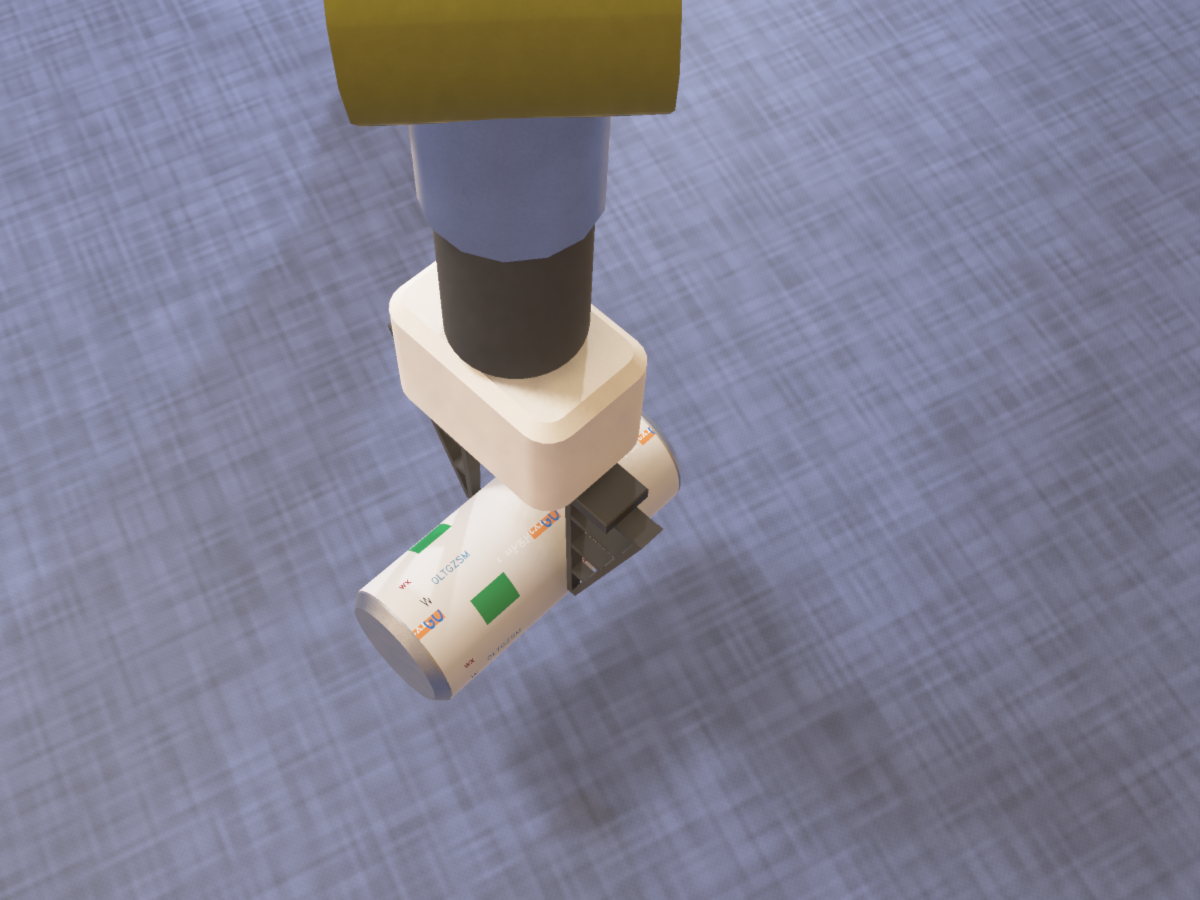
Query: For the surface at (803,827) and the can at pixel (486,577), how much farther from the camera is the first?
A) 39.4 centimeters
B) 4.1 centimeters
C) 8.8 centimeters
D) 18.6 centimeters
Result: C) 8.8 centimeters
Query: Tell me the distance from the viewpoint to the surface at (370,299).
A) 70.2 centimeters
B) 147.8 centimeters
C) 654.2 centimeters
D) 310.9 centimeters
Result: A) 70.2 centimeters
Query: At what distance from the camera does the surface at (550,237) appear?
A) 92.1 centimeters
B) 33.4 centimeters
C) 55.4 centimeters
Result: B) 33.4 centimeters
Query: How far from the surface at (803,827) is the can at pixel (486,577)?
A) 4.5 centimeters
B) 19.6 centimeters
C) 40.7 centimeters
D) 9.4 centimeters
Result: B) 19.6 centimeters
Query: So is the surface at (648,431) further from the camera than 30 centimeters, would you say?
A) No
B) Yes
Result: B) Yes
